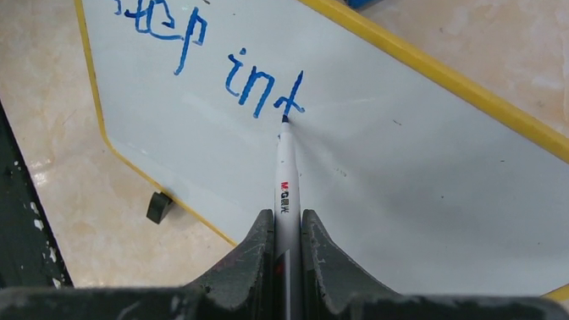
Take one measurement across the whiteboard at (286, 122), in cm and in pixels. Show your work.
Physical size ≈ 28.9 cm
Opposite edges: (78, 0), (562, 286)
Apparent size = √((562 − 78)² + (286 − 0)²) = 562 px
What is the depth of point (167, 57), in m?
0.202
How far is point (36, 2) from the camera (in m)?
0.359
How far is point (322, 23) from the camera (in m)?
0.143
